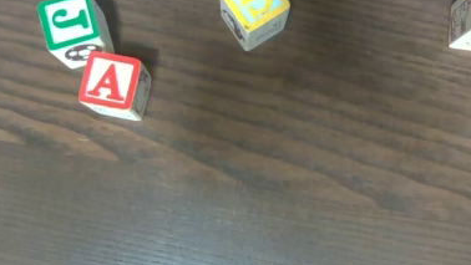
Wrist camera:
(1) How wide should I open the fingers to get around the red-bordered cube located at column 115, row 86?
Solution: around 4 cm
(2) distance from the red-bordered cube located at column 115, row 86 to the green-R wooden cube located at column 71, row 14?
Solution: around 5 cm
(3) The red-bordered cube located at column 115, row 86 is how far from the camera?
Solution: around 22 cm
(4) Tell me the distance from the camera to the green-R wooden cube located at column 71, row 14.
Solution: around 23 cm
